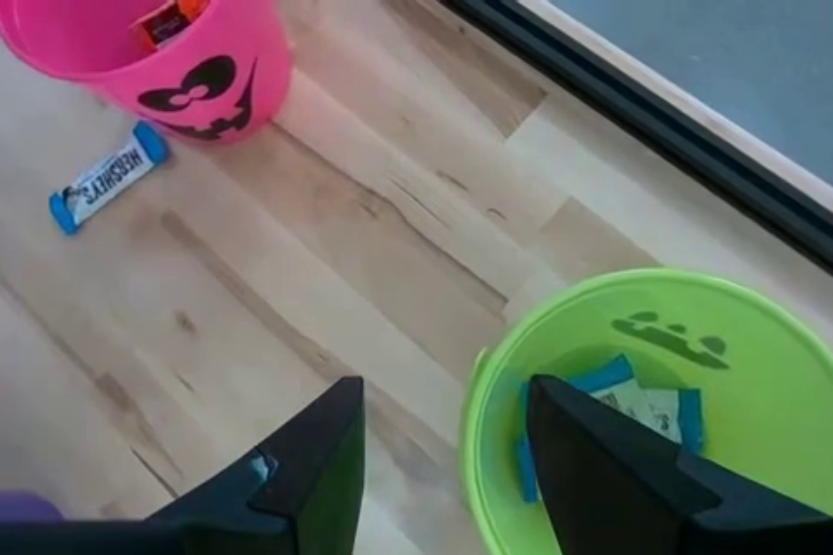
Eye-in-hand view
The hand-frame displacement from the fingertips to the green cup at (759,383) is 145 mm to the right, 62 mm down and 126 mm forward.
